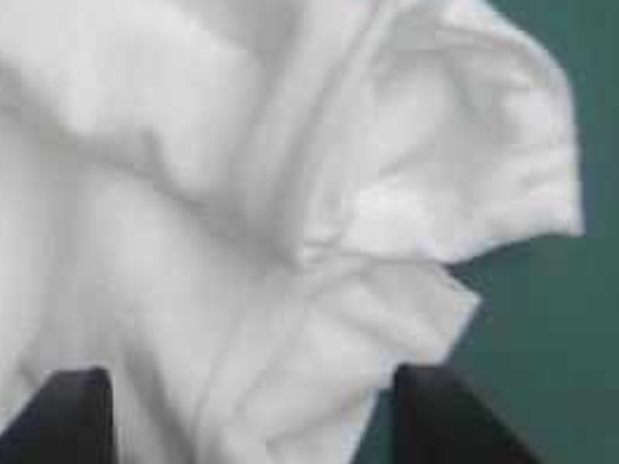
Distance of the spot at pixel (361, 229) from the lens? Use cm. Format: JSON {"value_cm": 24.4}
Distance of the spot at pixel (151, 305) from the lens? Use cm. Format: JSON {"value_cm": 23.7}
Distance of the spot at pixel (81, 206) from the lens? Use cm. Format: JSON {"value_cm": 24.4}
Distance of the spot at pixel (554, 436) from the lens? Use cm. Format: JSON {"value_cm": 26.8}
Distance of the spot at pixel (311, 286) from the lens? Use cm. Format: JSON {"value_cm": 24.4}
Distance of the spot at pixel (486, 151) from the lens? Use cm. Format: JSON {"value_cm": 24.7}
